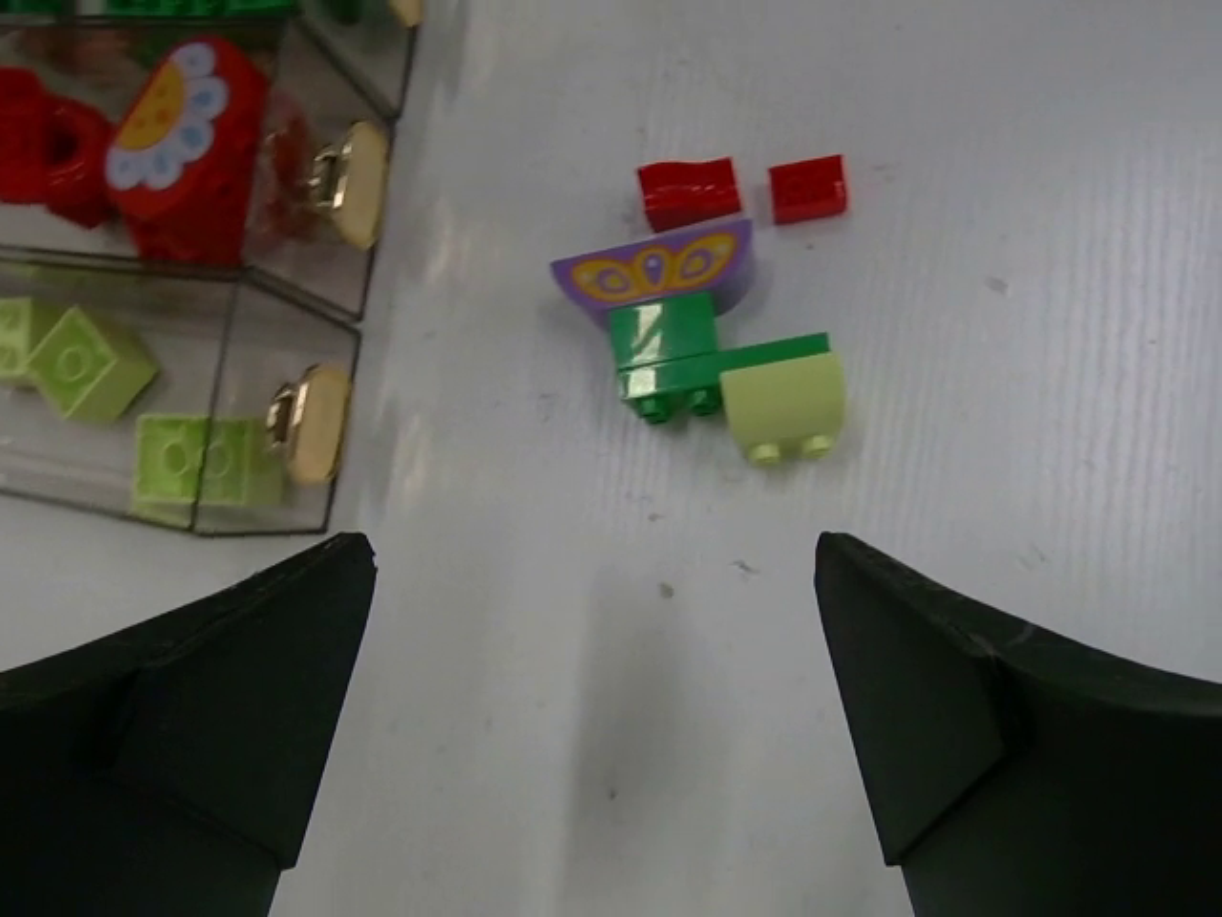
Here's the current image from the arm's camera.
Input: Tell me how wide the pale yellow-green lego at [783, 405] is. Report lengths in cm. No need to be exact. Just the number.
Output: 3
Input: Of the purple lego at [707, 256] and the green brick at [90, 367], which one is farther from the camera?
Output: green brick
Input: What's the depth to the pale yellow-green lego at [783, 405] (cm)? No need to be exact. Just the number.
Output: 20
